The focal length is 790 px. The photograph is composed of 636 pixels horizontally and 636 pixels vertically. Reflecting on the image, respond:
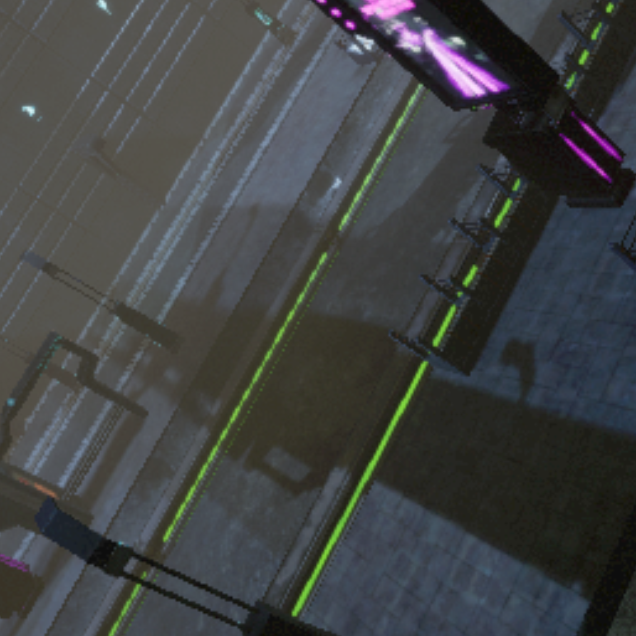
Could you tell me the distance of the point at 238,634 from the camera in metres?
17.5

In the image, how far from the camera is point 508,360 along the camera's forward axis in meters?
13.6

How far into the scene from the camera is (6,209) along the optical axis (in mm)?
33860

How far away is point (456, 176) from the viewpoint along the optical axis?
20017 millimetres

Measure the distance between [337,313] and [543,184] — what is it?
27.2 ft

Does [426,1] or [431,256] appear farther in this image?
[431,256]

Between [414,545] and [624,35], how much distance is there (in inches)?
401

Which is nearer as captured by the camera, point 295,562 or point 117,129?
point 295,562

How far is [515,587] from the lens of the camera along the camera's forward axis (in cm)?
1132

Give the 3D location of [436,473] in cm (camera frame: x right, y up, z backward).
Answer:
(195, -253, -1360)

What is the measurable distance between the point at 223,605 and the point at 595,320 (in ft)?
35.5

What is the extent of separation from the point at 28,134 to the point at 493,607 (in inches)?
1179

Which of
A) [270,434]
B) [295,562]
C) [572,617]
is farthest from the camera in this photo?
[270,434]

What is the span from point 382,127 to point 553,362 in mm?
12268

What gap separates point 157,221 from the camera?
36.1 meters

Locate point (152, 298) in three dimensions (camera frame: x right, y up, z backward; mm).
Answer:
(-6515, 884, -30643)

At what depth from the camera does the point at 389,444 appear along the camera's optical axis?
16.4 metres

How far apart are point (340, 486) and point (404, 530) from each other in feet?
9.00

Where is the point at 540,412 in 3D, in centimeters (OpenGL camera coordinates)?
(339, -138, -1252)

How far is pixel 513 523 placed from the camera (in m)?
11.9

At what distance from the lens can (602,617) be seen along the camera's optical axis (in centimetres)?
1016

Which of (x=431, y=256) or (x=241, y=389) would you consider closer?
(x=431, y=256)

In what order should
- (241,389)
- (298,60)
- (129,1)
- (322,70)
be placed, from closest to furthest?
1. (241,389)
2. (322,70)
3. (298,60)
4. (129,1)
